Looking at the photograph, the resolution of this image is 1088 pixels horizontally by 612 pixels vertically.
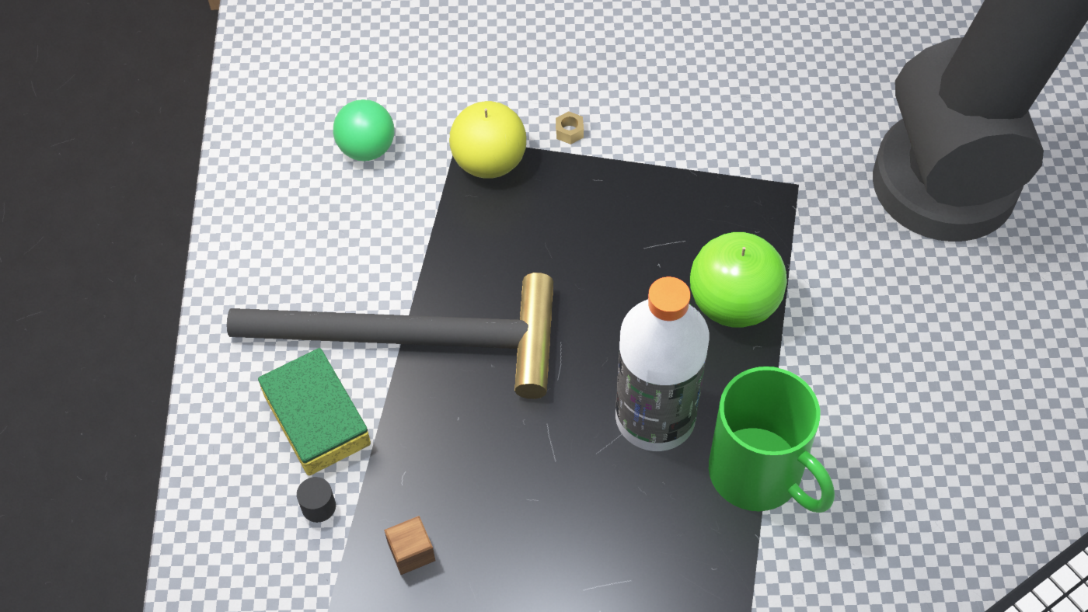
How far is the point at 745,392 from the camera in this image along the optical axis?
3.737 feet

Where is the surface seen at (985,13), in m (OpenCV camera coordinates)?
(0.349, -0.232, 1.144)

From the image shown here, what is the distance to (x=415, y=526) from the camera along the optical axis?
1.125m

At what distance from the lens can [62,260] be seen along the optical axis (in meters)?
2.245

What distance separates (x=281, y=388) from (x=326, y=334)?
2.64 inches

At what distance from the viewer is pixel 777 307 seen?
48.14 inches

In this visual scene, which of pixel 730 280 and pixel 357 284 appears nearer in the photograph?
pixel 730 280

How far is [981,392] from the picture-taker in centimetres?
121.6

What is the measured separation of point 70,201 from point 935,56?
1.526 metres

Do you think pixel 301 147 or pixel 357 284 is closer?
pixel 357 284

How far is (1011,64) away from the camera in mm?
1143

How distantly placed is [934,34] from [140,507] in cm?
124.7

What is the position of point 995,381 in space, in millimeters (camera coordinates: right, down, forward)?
(381, 64, 1221)

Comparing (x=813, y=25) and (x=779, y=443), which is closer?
(x=779, y=443)

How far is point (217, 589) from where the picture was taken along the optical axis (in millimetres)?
1131

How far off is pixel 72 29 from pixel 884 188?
168.7cm

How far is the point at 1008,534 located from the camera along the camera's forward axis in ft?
3.765
